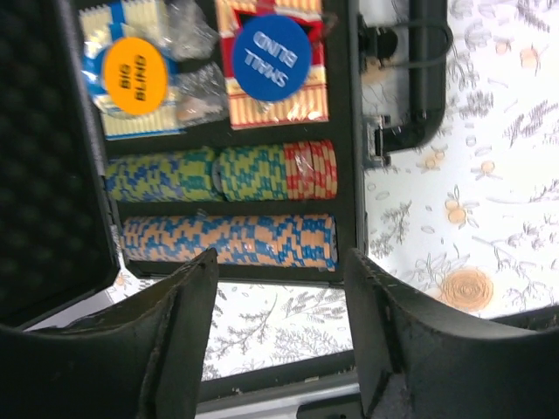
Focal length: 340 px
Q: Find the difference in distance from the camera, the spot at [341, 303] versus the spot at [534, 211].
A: approximately 2.5 in
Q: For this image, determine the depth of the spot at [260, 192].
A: approximately 9.3 in
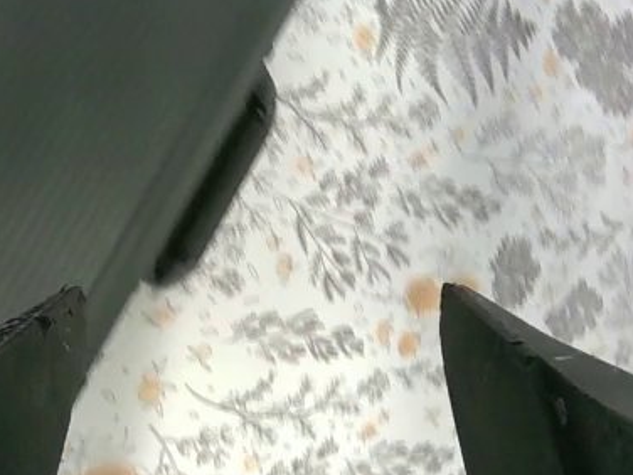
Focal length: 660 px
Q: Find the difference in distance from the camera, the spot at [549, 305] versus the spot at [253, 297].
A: approximately 6.0 in
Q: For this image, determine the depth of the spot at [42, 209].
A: approximately 10.2 in
